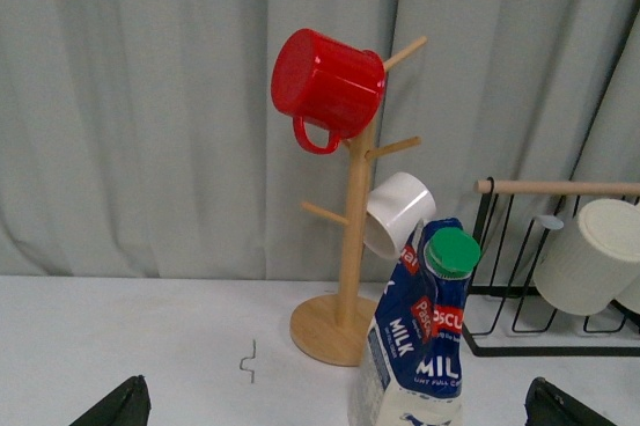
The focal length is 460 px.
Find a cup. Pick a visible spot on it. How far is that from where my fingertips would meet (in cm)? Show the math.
Where the fingertips would meet: pixel (327, 381), depth ≈ 10.2 cm
Cup: pixel (326, 82), depth ≈ 34.9 cm
Forward = object depth - fingertip depth = 34.9 - 10.2 = 24.7 cm
Right of the fingertips ≈ 2.2 cm
Down from the fingertips ≈ -17.4 cm
Distance = sqrt(forward^2 + right^2 + down^2) = sqrt(24.7^2 + 2.2^2 + (-17.4)^2) = 30.3 cm
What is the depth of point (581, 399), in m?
0.454
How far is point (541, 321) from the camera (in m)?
0.544
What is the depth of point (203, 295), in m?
0.608
